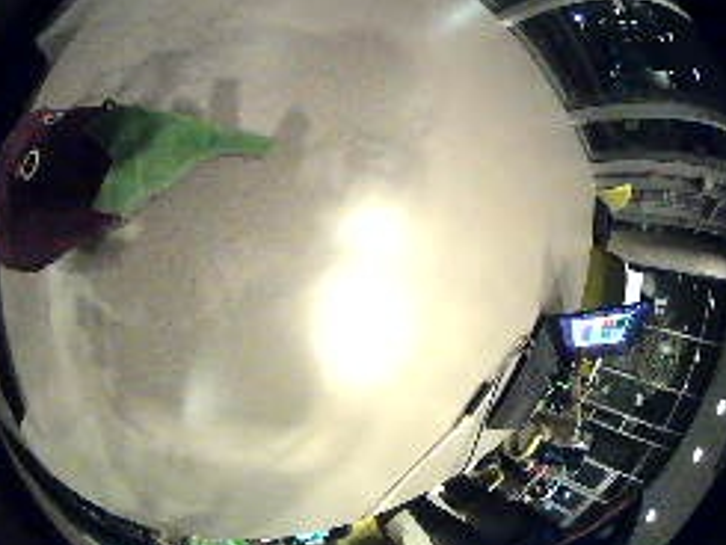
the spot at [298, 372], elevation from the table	0 centimeters
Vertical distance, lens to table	15 centimeters
